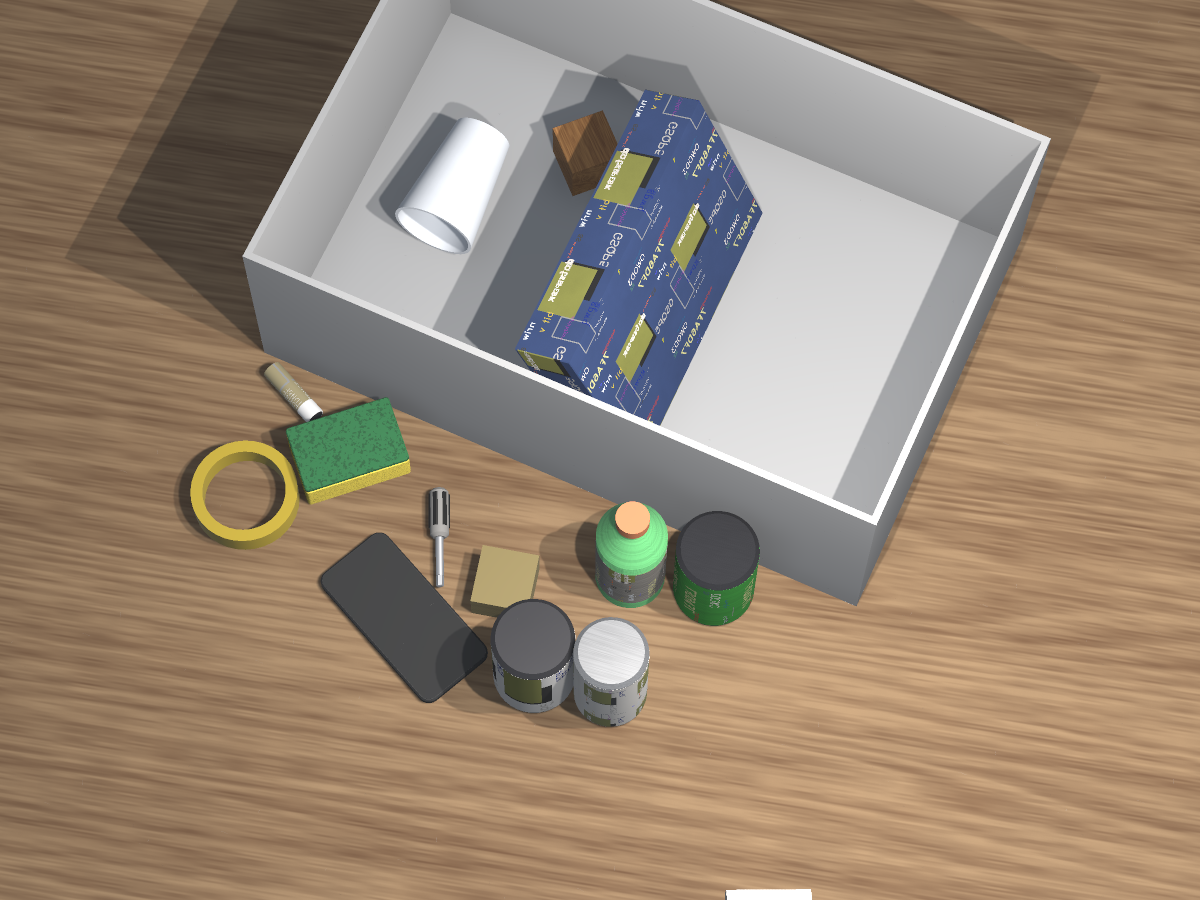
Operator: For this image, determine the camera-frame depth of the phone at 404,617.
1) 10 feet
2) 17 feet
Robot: 1)
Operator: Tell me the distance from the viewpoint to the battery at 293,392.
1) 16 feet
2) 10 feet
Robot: 2)
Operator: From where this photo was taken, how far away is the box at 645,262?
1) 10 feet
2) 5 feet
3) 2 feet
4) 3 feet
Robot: 1)
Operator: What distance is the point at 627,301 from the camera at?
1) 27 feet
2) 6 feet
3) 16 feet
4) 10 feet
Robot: 4)
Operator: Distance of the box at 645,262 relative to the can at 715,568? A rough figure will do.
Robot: 1 foot.
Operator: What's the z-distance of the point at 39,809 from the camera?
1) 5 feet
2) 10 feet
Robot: 2)
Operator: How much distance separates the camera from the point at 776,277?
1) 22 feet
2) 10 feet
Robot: 2)
